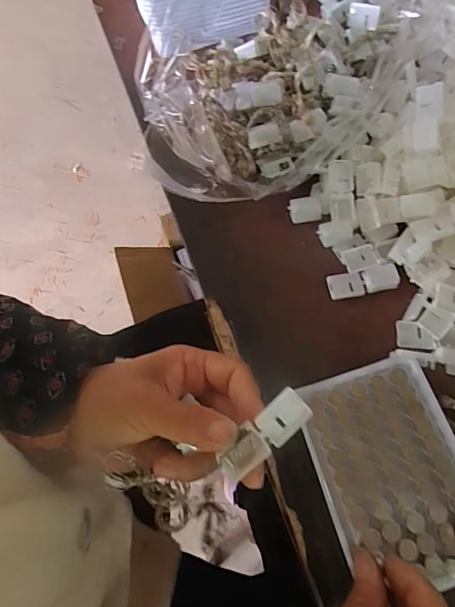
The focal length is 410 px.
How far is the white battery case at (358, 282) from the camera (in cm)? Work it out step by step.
Endpoints: (328, 290), (399, 274)
True span: about 5.9 cm
Apparent span = sqrt((399 - 328)^2 + (290 - 274)^2) = 73 px
Depth = focal length * true span / apparent span = 410 * 5.9 / 73 = 33.1 cm
